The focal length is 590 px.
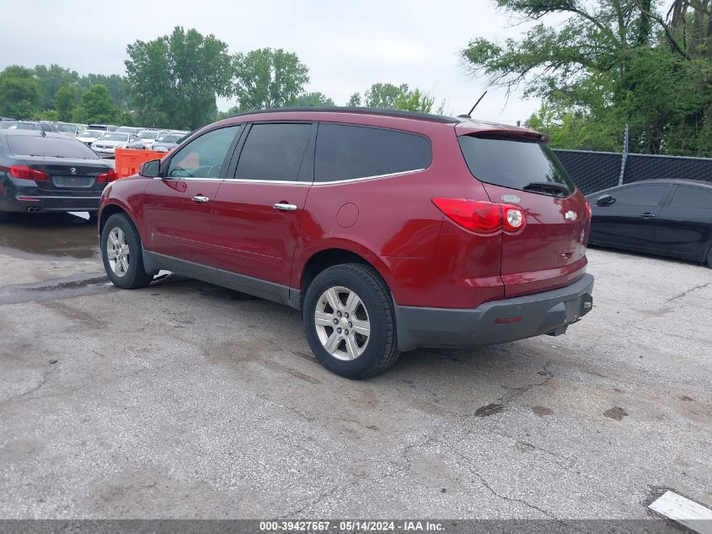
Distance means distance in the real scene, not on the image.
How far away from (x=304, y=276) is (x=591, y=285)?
2147 millimetres

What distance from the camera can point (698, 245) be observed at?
9.37 m

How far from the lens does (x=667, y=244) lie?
31.8ft

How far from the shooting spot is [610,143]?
59.7 ft

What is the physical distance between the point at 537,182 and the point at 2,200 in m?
8.26

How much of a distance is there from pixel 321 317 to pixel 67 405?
1.68 metres

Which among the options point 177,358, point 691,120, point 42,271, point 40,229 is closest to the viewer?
point 177,358

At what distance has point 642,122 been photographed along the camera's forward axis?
56.1 feet

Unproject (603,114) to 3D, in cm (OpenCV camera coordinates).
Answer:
(782, -482, 1878)

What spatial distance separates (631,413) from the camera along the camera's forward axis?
3.84 meters

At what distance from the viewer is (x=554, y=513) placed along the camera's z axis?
2.73 m

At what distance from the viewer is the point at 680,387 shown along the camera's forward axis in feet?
14.3

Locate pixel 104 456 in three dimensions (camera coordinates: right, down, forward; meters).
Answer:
(-1.27, 0.96, 3.01)

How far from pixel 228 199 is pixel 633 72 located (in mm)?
16068

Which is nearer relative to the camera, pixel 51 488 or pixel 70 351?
pixel 51 488

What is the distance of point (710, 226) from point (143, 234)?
8317 mm

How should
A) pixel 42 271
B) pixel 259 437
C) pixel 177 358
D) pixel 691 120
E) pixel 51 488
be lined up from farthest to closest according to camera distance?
pixel 691 120
pixel 42 271
pixel 177 358
pixel 259 437
pixel 51 488

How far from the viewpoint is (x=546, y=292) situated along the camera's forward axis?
12.9ft

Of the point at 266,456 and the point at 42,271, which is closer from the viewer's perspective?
the point at 266,456

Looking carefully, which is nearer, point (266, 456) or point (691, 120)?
point (266, 456)

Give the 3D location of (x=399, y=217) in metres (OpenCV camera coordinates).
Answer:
(0.28, -0.31, 3.73)

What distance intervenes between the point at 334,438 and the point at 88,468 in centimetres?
125

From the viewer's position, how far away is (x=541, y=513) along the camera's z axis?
273cm
